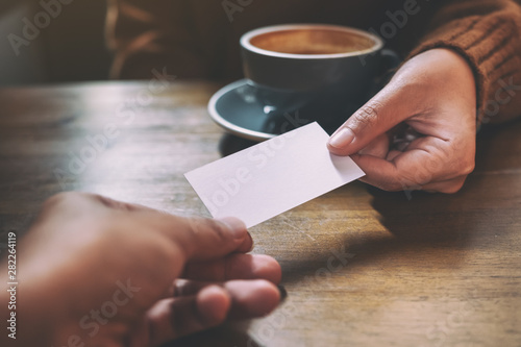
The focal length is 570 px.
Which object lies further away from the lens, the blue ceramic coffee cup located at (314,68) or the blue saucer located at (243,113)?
The blue saucer is more distant.

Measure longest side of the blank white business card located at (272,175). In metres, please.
About 0.086 metres.

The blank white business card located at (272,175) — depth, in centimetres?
The depth is 32.1 centimetres.

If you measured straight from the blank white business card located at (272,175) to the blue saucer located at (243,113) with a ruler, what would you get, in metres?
Around 0.135 metres, point to point.

